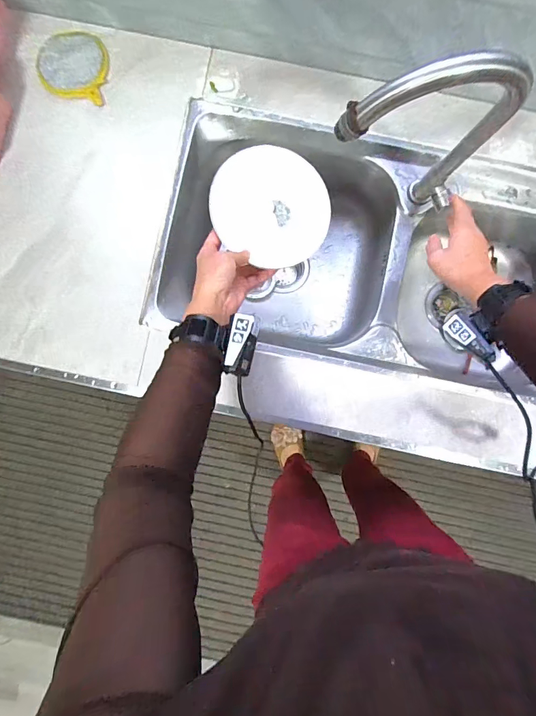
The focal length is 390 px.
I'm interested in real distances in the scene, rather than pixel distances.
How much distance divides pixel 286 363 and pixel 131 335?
263mm

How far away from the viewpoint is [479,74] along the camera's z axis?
14.33 inches

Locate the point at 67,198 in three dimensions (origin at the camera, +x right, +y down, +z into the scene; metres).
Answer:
(-0.342, -0.272, 0.663)

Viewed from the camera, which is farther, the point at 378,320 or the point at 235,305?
the point at 378,320

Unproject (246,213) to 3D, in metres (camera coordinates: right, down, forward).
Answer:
(-0.031, -0.212, 0.572)

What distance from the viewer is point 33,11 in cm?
67.3

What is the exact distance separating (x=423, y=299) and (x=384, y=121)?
0.343 meters

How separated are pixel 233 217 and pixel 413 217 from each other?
336 mm

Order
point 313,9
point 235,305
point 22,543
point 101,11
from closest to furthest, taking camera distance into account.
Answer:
point 235,305 → point 313,9 → point 101,11 → point 22,543

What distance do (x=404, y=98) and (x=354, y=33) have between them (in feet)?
1.099

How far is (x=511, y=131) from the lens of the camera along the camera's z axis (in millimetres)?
699

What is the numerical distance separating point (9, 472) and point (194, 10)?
1638 mm

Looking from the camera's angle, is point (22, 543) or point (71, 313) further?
point (22, 543)

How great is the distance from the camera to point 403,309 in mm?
818

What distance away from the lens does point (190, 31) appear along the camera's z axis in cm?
65.7

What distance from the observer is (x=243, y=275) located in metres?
0.565

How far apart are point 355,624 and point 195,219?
2.177 ft

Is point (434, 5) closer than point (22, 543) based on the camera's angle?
Yes

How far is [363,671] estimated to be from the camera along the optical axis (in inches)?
8.02

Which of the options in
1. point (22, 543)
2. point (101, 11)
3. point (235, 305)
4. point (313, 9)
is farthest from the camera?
point (22, 543)

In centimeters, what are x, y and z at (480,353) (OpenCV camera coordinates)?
(25.6, -0.6, 46.8)

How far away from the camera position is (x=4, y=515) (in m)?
1.545

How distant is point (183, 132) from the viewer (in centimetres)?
66.3
